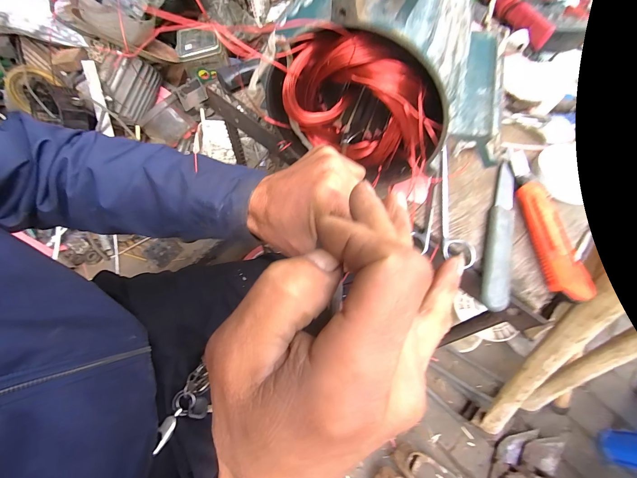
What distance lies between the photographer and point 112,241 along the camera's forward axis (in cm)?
76.1

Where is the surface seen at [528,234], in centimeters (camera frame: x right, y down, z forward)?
(23.0, -0.5, 30.5)

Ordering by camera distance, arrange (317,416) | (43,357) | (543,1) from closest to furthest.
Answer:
(317,416)
(43,357)
(543,1)

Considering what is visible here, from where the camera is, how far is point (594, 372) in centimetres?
52.1

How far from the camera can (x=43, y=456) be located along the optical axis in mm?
184

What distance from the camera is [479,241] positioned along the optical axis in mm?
302

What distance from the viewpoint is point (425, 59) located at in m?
0.188

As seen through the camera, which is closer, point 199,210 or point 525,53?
point 199,210

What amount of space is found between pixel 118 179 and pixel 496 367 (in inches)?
48.53

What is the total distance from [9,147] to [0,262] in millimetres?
90

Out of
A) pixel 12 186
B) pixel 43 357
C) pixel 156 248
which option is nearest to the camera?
pixel 43 357

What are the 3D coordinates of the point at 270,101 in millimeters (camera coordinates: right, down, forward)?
(-44, -127, 258)

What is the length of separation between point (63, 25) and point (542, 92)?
1.126 meters

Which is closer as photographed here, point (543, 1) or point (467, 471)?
point (543, 1)

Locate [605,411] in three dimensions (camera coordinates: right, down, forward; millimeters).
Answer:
(1026, 618, 998)

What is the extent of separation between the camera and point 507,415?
0.691 meters

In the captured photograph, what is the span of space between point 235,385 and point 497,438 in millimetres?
1180

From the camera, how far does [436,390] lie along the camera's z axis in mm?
970

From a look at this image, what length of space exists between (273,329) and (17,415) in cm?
21.4

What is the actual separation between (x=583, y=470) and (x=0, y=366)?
1464 mm

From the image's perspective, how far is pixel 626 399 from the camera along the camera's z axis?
1026mm

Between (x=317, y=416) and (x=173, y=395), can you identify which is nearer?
(x=317, y=416)

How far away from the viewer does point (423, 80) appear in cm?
21.3
